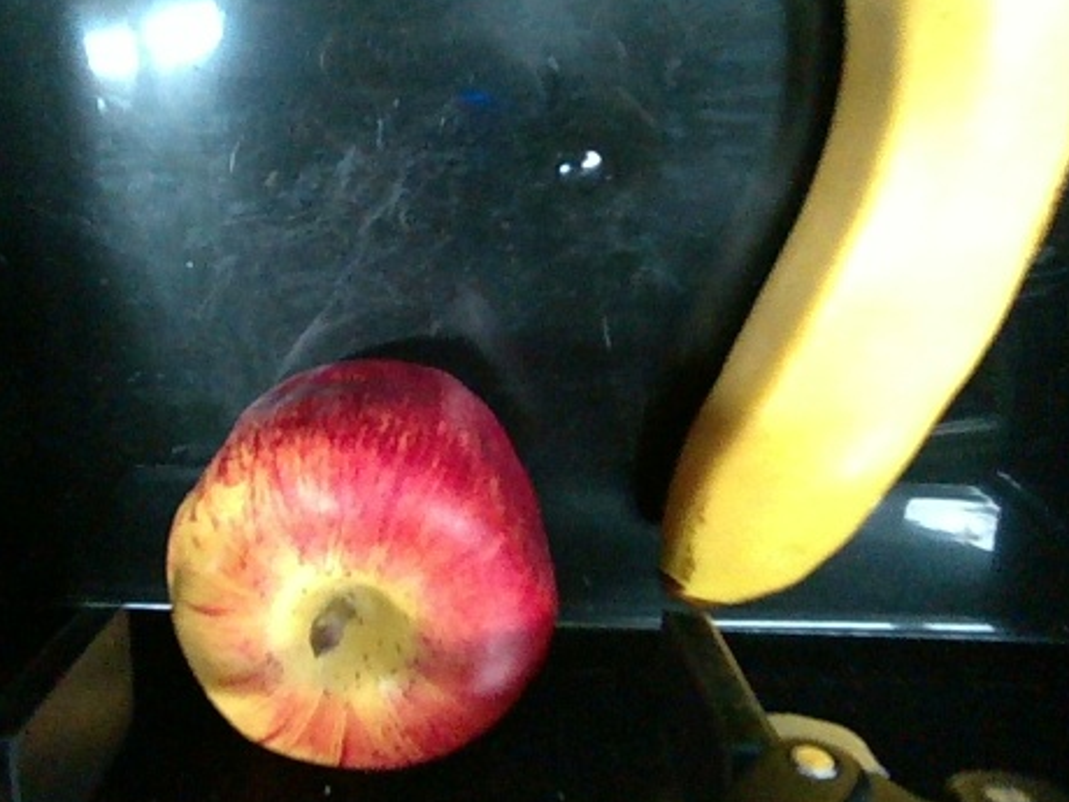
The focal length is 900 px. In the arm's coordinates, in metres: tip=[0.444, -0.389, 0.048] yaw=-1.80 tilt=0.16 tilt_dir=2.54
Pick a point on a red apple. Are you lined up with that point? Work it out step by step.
Red apple: pixel (361, 568)
Going straight down, the gripper lands at: (394, 659)
Offset right in the picture ≈ -0.002 m
Offset up in the picture ≈ 0.027 m
Picture right, in the arm's axes = (cos(yaw), sin(yaw)) = (cos(-1.80), sin(-1.80)) = (-0.227, -0.974)
Picture up, in the arm's axes = (-sin(yaw), cos(yaw)) = (0.974, -0.227)
Move = offset right · picture right + offset up · picture up = -0.002 · (-0.227, -0.974) + 0.027 · (0.974, -0.227) = (0.027, -0.004) m
Goal = tip + move = (0.444, -0.389) + (0.027, -0.004) = (0.471, -0.393) m
Length of the move = √(0.027² + (-0.004)²) = 0.027 m
Lined up (within 0.02 m)? 0.027 ≥ 0.02, so no
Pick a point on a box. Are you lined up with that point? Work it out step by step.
Box: pixel (398, 101)
Going straight down, the gripper lands at: (394, 659)
Offset right in the picture ≈ -0.001 m
Offset up in the picture ≈ 0.099 m
Picture right, in the arm's axes = (cos(yaw), sin(yaw)) = (cos(-1.80), sin(-1.80)) = (-0.227, -0.974)
Picture up, in the arm's axes = (-sin(yaw), cos(yaw)) = (0.974, -0.227)
Move = offset right · picture right + offset up · picture up = -0.001 · (-0.227, -0.974) + 0.099 · (0.974, -0.227) = (0.097, -0.021) m
Goal = tip + move = (0.444, -0.389) + (0.097, -0.021) = (0.541, -0.410) m
Length of the move = √(0.097² + (-0.021)²) = 0.099 m
Lined up (within 0.02 m)? 0.099 ≥ 0.02, so no
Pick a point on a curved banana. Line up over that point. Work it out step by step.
Curved banana: pixel (907, 196)
Going straight down, the gripper lands at: (394, 659)
Offset right in the picture ≈ 0.088 m
Offset up in the picture ≈ 0.082 m
Picture right, in the arm's axes = (cos(yaw), sin(yaw)) = (cos(-1.80), sin(-1.80)) = (-0.227, -0.974)
Picture up, in the arm's axes = (-sin(yaw), cos(yaw)) = (0.974, -0.227)
Move = offset right · picture right + offset up · picture up = 0.088 · (-0.227, -0.974) + 0.082 · (0.974, -0.227) = (0.060, -0.104) m
Goal = tip + move = (0.444, -0.389) + (0.060, -0.104) = (0.504, -0.493) m
Length of the move = √(0.060² + (-0.104)²) = 0.120 m
Lined up already (within 0.02 m)? 0.120 ≥ 0.02, so no
